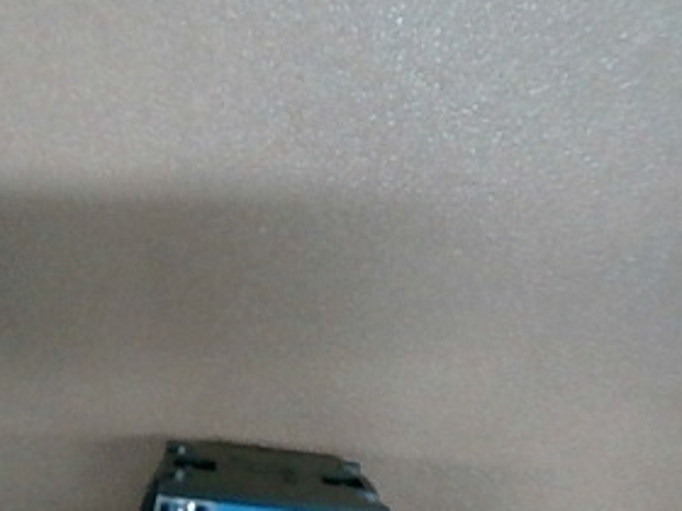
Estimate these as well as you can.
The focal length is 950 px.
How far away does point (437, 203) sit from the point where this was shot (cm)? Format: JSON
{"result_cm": 15}
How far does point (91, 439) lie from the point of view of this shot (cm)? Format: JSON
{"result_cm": 15}
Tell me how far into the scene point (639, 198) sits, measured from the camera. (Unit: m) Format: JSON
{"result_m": 0.16}
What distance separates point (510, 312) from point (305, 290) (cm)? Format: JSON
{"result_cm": 3}
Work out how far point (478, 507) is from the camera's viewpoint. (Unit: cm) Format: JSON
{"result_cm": 16}
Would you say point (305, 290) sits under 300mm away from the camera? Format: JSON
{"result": true}
